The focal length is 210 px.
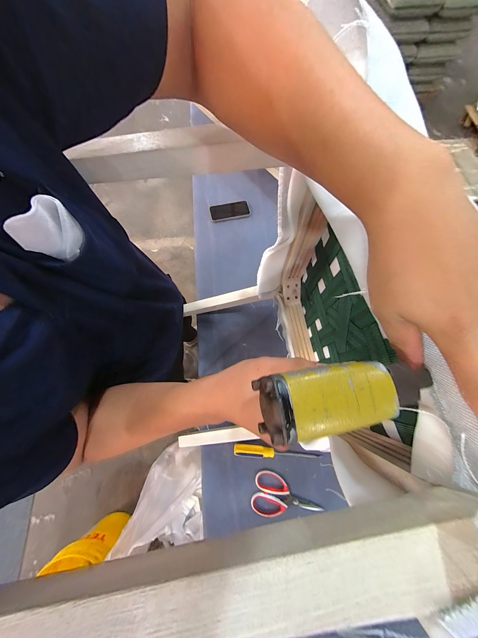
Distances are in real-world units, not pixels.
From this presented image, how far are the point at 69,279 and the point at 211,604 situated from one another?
25.9cm

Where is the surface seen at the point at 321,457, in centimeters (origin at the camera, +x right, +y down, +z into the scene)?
(23.7, 39.4, 60.6)

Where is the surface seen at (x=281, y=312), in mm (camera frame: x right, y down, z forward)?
(129, -20, 648)

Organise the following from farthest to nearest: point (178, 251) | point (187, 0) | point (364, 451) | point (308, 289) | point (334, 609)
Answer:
point (178, 251), point (308, 289), point (364, 451), point (187, 0), point (334, 609)

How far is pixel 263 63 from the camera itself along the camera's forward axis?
158mm

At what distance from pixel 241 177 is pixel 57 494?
6.205ft

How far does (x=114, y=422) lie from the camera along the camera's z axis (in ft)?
0.94

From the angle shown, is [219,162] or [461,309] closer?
[461,309]

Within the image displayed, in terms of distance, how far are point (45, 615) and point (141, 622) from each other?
0.06m

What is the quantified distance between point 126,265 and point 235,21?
22.2cm

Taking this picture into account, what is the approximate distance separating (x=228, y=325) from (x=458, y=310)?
1.991 feet

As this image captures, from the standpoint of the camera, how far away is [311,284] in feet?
1.79

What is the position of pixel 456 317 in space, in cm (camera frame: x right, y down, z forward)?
(15.0, -0.1, 14.6)

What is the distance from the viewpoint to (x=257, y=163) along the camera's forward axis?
27.8cm

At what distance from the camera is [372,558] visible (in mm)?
131

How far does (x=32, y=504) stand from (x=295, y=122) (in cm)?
188.9

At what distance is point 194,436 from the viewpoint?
585 mm

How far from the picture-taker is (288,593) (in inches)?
4.98

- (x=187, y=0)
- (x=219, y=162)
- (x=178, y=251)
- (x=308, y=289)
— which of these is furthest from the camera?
(x=178, y=251)

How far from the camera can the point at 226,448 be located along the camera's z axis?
1.996ft

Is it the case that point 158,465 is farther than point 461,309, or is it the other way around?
point 158,465

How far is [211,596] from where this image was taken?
5.02 inches

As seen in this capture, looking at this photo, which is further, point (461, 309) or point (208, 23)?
point (208, 23)
